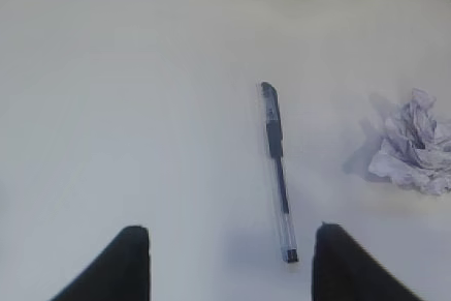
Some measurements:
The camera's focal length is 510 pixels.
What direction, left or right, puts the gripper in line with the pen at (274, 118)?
Confirmed: right.
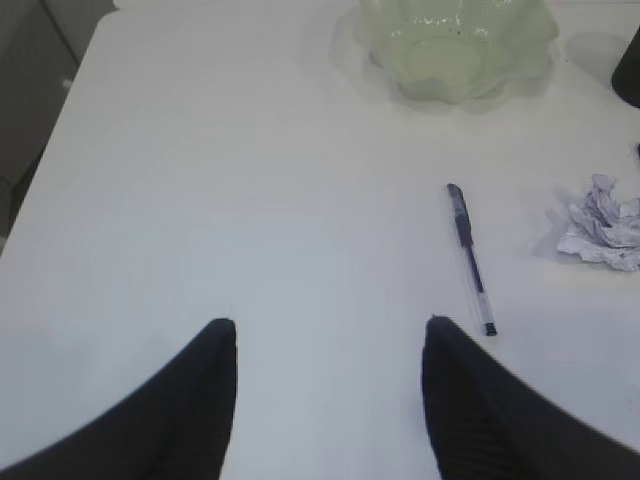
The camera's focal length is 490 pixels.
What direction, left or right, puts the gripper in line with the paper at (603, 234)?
Confirmed: right.
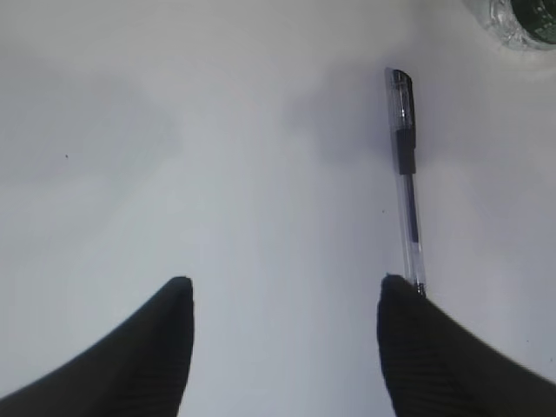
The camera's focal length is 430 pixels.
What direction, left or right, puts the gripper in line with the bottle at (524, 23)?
Confirmed: right.
